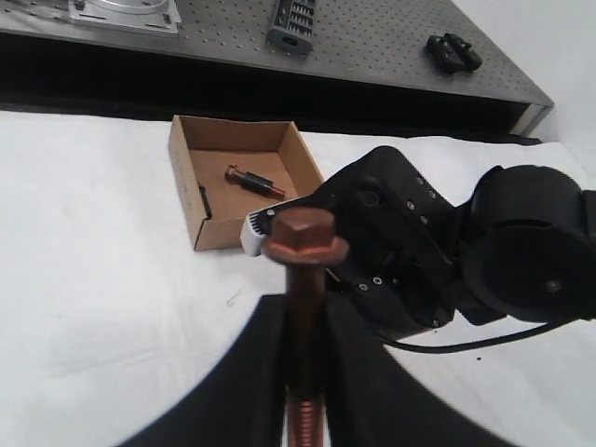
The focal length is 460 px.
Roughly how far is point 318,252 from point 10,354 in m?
0.325

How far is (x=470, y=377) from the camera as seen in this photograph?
45.6 centimetres

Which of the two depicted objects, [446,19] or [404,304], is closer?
[404,304]

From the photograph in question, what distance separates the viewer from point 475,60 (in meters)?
0.832

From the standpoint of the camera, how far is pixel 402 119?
2.537 ft

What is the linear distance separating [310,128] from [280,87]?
0.251 ft

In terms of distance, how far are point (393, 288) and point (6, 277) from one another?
0.995 feet

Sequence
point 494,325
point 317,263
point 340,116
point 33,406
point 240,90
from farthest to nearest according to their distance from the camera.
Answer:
point 340,116
point 240,90
point 494,325
point 33,406
point 317,263

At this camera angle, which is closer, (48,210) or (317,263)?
(317,263)

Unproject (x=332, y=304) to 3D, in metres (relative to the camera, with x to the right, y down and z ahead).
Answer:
(0.008, 0.023, 0.108)

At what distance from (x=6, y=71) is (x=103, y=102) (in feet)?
0.337

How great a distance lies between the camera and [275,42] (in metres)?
0.658

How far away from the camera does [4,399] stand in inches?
12.20

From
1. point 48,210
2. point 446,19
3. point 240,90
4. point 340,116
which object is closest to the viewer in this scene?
point 48,210

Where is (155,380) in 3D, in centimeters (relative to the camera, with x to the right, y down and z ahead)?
(-10.9, 13.4, 35.2)

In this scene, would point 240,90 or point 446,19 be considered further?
point 446,19

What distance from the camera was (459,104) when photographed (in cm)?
79.3

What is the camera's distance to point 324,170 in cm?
59.8

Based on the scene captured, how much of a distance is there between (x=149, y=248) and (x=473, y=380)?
338mm

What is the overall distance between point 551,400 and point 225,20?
0.610 meters

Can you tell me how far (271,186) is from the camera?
0.515 metres

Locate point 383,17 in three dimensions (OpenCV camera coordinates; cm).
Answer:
(16.1, -35.5, 88.0)

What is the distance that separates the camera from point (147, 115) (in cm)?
57.6
